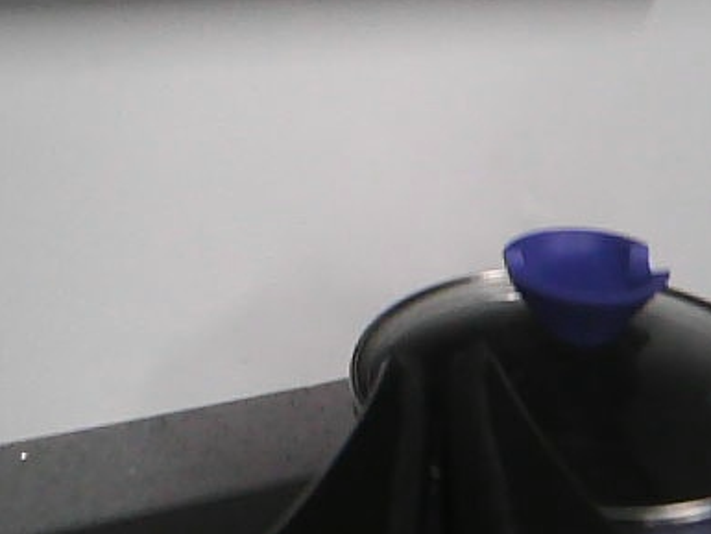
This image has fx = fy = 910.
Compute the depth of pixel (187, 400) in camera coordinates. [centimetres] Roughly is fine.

59 centimetres.

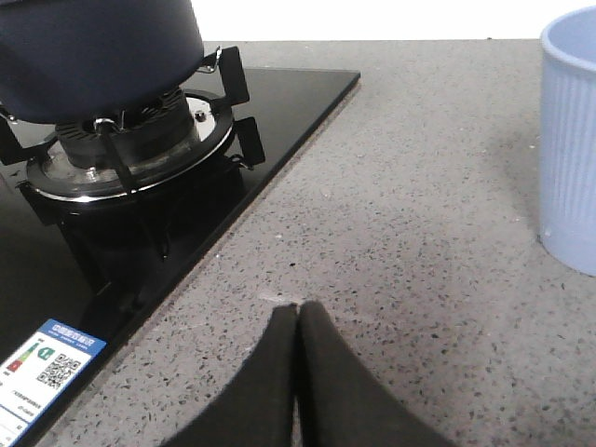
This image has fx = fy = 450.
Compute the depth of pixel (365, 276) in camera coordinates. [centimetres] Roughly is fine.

24 centimetres.

